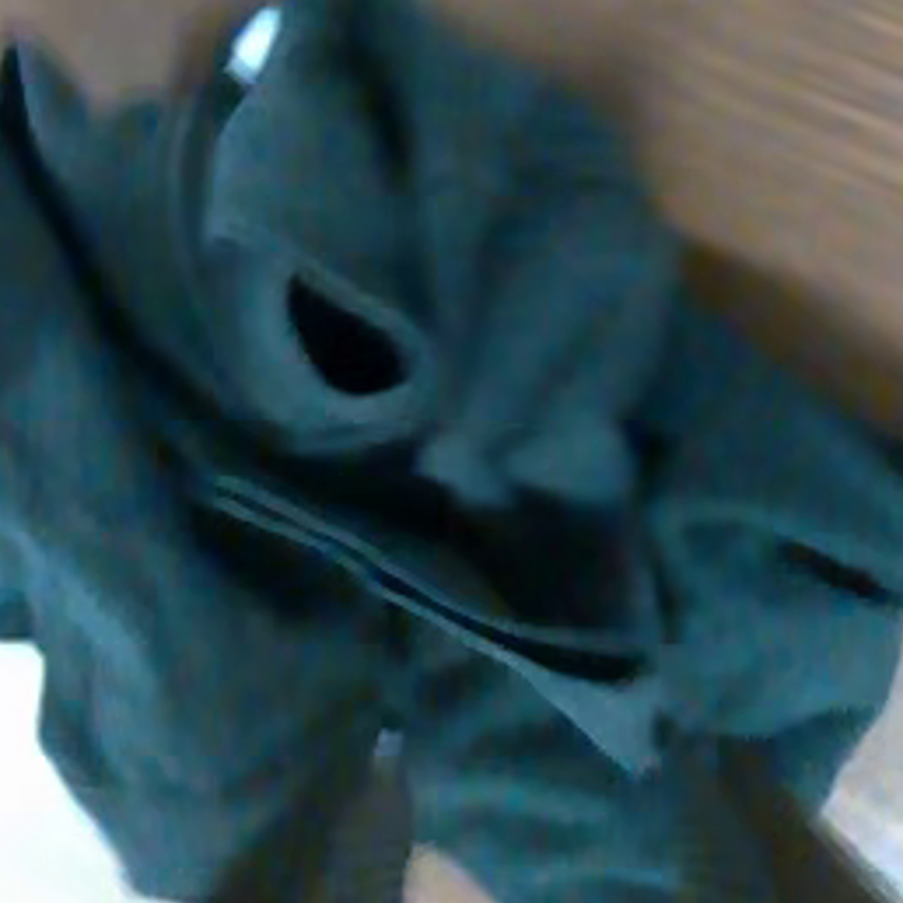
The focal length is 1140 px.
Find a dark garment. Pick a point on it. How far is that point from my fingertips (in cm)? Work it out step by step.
Where the fingertips would meet: at (537, 792), depth ≈ 9.5 cm
Dark garment: at (376, 477), depth ≈ 21.6 cm
Ahead = object depth − fingertip depth = 21.6 − 9.5 = 12.1 cm
Right of the fingertips ≈ -3.1 cm
Down from the fingertips ≈ -1.5 cm
Distance = √(ahead² + right² + down²) = √(12.1² + (-3.1)² + (-1.5)²) = 12.6 cm
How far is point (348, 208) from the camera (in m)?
0.216
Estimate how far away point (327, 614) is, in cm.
22.1
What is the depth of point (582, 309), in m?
0.218
